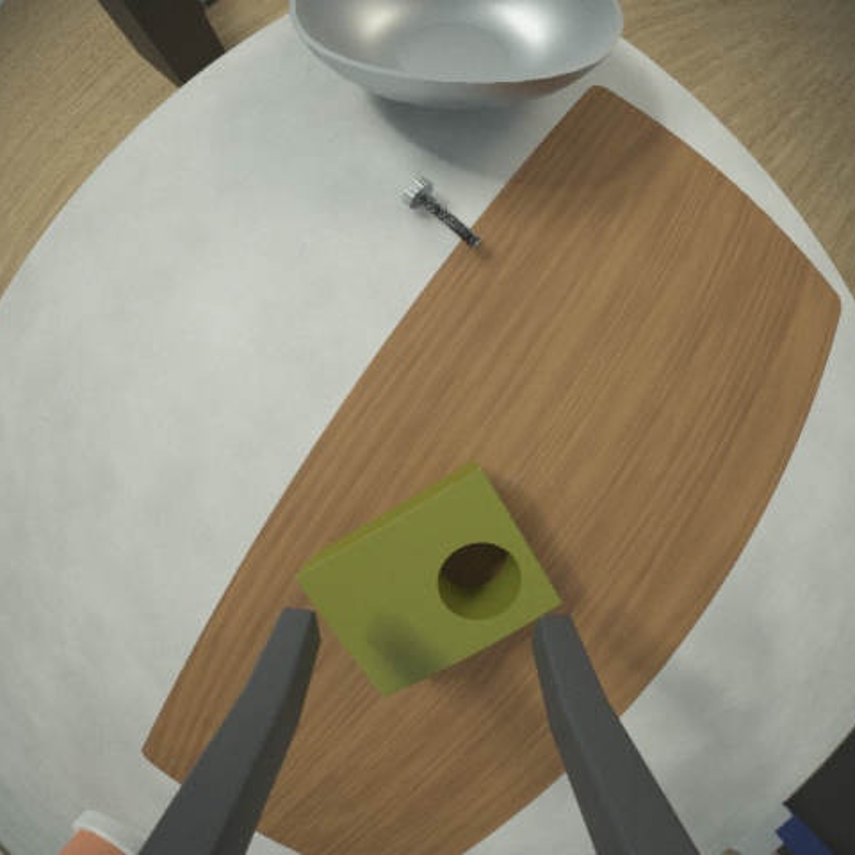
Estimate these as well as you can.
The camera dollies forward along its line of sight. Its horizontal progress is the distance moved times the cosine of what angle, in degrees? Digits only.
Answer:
89
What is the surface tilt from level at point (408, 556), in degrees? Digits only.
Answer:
0
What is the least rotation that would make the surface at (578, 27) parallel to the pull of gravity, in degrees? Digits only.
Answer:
33
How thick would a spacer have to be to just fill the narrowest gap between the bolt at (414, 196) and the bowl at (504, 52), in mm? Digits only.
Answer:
33
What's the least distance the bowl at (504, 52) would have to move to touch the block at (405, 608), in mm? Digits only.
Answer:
139
